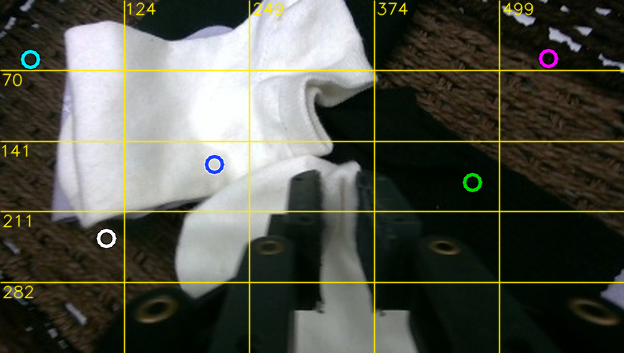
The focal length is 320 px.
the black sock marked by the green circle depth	122 mm
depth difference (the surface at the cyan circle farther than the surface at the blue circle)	61 mm
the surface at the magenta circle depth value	151 mm
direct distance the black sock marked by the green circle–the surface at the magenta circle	83 mm
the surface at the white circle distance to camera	156 mm
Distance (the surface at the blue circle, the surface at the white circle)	76 mm
